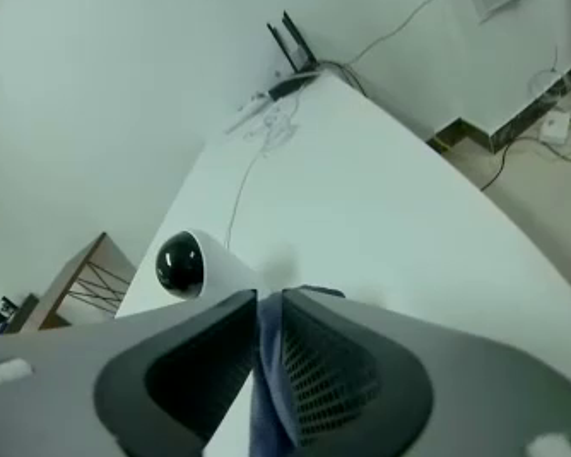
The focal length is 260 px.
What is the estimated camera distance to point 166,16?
0.725 m

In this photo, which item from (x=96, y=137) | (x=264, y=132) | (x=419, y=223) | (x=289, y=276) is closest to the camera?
(x=419, y=223)

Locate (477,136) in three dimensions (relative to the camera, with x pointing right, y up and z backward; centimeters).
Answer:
(91.6, 38.8, -101.5)

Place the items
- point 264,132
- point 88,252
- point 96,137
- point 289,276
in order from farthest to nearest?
point 88,252 → point 96,137 → point 264,132 → point 289,276

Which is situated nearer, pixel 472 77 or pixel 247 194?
pixel 247 194

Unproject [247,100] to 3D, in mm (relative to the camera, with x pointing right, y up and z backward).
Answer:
(-159, 525, -973)

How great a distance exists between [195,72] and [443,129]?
1.147 m

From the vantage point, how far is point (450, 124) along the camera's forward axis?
99.5cm

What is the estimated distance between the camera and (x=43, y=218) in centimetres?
130.2

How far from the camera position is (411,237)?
0.694ft

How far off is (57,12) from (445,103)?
1716 mm

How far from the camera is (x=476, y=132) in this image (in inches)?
39.75

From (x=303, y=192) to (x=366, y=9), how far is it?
90.0 cm

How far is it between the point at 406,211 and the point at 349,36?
3.046 ft

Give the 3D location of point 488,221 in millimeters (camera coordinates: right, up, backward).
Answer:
(152, -2, -171)

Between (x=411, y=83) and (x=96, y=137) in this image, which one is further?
(x=96, y=137)

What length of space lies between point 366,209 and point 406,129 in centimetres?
13.1

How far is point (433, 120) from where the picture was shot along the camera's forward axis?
3.071 ft

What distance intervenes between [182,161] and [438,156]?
1132mm

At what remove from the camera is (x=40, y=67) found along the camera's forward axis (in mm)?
762

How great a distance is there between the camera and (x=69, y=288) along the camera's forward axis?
1.128 metres

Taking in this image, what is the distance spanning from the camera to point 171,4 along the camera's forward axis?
69.7cm

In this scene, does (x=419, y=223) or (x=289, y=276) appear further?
(x=289, y=276)
